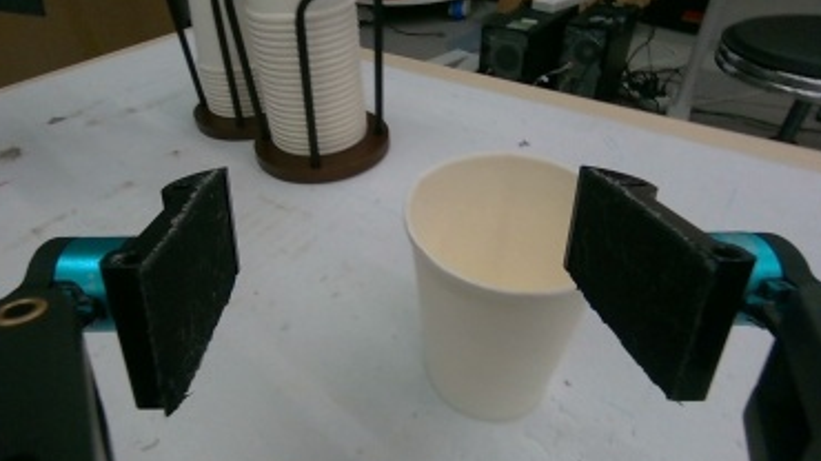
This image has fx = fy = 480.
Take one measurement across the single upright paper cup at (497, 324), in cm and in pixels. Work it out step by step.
True span ≈ 10.7 cm
Edge pixels: (486, 157), (504, 420)
Apparent span = √((504 − 486)² + (420 − 157)²) = 264 px
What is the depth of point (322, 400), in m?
0.213
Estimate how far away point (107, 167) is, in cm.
39.1
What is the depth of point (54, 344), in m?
0.060
